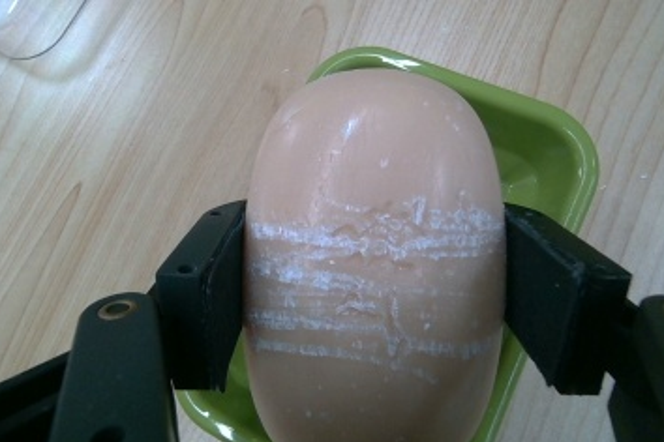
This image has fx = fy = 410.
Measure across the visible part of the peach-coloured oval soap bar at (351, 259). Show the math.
True size ≈ 5.1 cm
Endpoints: (246, 259), (503, 259)
Apparent size = 503 - 246 = 257 px
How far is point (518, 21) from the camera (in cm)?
16.1
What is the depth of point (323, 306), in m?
0.07
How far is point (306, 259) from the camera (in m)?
0.07
